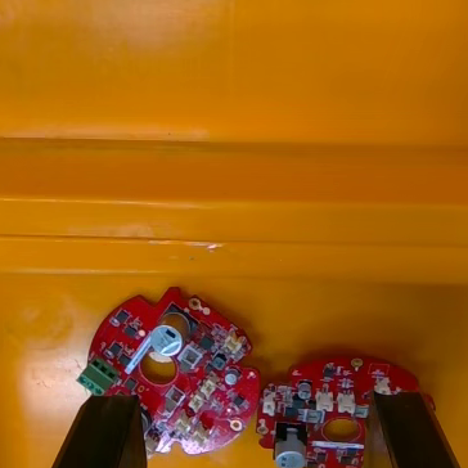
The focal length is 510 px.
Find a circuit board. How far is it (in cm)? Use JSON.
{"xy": [207, 394], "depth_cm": 25.9}
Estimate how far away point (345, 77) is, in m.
0.225
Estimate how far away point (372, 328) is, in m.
0.259
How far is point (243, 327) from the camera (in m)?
0.260
